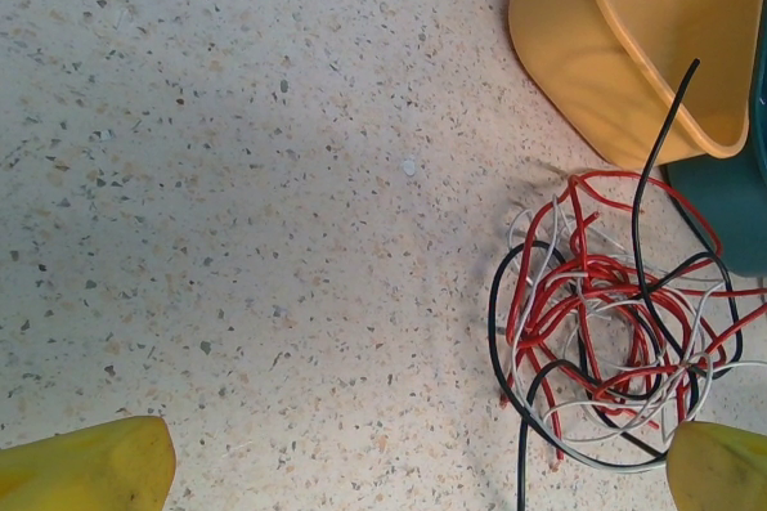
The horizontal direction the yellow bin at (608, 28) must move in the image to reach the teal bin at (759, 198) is right.
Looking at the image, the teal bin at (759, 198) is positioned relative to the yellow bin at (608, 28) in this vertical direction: down.
